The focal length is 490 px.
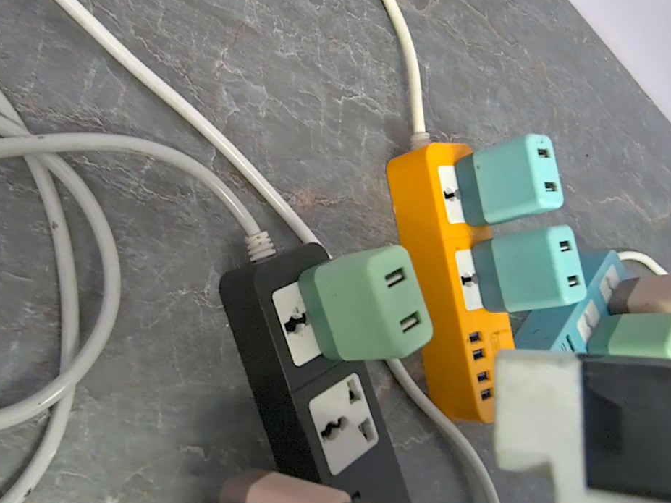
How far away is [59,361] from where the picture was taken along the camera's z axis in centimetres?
18.1

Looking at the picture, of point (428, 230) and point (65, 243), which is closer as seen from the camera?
point (65, 243)

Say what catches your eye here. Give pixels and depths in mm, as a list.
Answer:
- orange strip (415, 214): 330 mm

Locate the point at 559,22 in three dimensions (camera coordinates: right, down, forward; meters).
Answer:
(0.208, -0.210, 0.557)

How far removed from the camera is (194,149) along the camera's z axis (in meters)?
0.24

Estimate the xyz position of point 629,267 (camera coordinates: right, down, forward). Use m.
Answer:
(0.267, 0.015, 0.556)

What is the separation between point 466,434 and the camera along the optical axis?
1.150ft

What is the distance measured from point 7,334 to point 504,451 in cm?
17.5

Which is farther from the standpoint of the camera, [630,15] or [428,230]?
[630,15]

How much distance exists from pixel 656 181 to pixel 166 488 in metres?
0.62

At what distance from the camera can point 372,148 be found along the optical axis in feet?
1.11

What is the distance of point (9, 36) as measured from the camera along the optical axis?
0.616 feet

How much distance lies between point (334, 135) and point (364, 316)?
0.14 m

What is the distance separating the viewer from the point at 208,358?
0.23m

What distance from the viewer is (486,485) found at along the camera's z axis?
0.34m

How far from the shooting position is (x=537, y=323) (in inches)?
16.05

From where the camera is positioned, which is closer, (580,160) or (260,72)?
(260,72)

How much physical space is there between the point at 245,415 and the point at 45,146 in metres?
0.15
